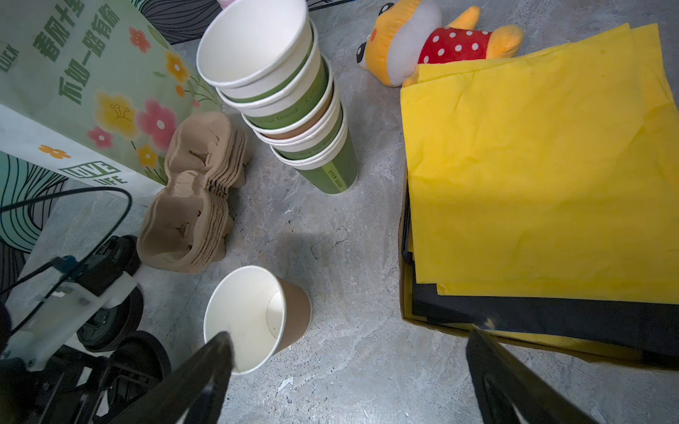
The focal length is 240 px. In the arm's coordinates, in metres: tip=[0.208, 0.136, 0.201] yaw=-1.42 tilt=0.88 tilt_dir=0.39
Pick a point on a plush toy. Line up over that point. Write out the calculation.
Plush toy: at (408, 40)
Going straight down, the gripper lands at: (393, 323)
Offset right in the image: about 0.050 m
Offset up in the image: about 0.319 m
Image right, in the arm's axes = (cos(yaw), sin(yaw)) = (cos(-1.42), sin(-1.42)) = (0.150, -0.989)
Image up, in the arm's axes = (-sin(yaw), cos(yaw)) = (0.989, 0.150)
Move = offset right * image right + offset up * image up = 0.050 * (0.150, -0.989) + 0.319 * (0.989, 0.150) = (0.323, -0.002) m
Goal = tip + move = (0.208, 0.136) + (0.323, -0.002) = (0.531, 0.134) m
Length of the move = sqrt(0.323^2 + (-0.002)^2) = 0.323 m
Already lined up (within 0.02 m)? 0.323 >= 0.02, so no
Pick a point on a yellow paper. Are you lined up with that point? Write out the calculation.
Yellow paper: at (543, 139)
Going straight down, the gripper lands at: (393, 323)
Offset right in the image: about 0.158 m
Offset up in the image: about 0.154 m
Image right, in the arm's axes = (cos(yaw), sin(yaw)) = (cos(-1.42), sin(-1.42)) = (0.150, -0.989)
Image up, in the arm's axes = (-sin(yaw), cos(yaw)) = (0.989, 0.150)
Move = offset right * image right + offset up * image up = 0.158 * (0.150, -0.989) + 0.154 * (0.989, 0.150) = (0.176, -0.133) m
Goal = tip + move = (0.208, 0.136) + (0.176, -0.133) = (0.384, 0.003) m
Length of the move = sqrt(0.176^2 + (-0.133)^2) = 0.221 m
Lined up (within 0.02 m)? 0.221 >= 0.02, so no
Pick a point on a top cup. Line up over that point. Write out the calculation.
Top cup: at (255, 43)
Going straight down, the gripper lands at: (393, 323)
Offset right in the image: about -0.079 m
Offset up in the image: about 0.201 m
Image right, in the arm's axes = (cos(yaw), sin(yaw)) = (cos(-1.42), sin(-1.42)) = (0.150, -0.989)
Image up, in the arm's axes = (-sin(yaw), cos(yaw)) = (0.989, 0.150)
Move = offset right * image right + offset up * image up = -0.079 * (0.150, -0.989) + 0.201 * (0.989, 0.150) = (0.187, 0.108) m
Goal = tip + move = (0.208, 0.136) + (0.187, 0.108) = (0.395, 0.244) m
Length of the move = sqrt(0.187^2 + 0.108^2) = 0.216 m
Already lined up (within 0.02 m)? 0.216 >= 0.02, so no
